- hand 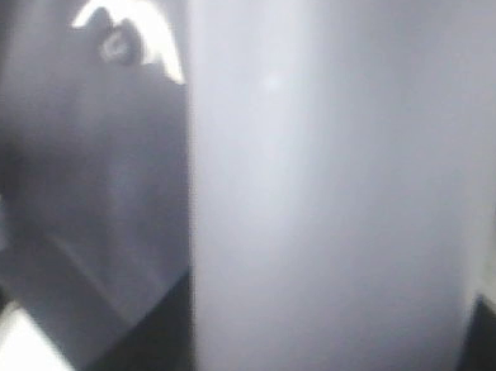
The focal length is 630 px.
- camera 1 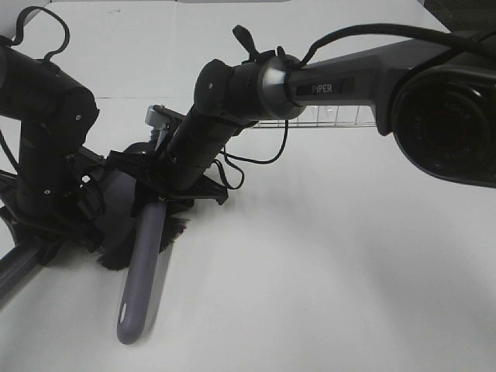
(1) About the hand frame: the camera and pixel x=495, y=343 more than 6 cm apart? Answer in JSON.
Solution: {"answer": true}
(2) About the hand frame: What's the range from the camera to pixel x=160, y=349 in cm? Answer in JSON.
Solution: {"answer_cm": 8.4}
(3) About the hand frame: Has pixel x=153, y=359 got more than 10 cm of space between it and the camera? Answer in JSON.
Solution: {"answer": false}
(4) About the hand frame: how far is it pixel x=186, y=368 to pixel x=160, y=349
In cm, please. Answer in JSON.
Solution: {"answer_cm": 0.5}
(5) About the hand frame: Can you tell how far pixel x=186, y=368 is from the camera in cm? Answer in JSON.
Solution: {"answer_cm": 8.0}
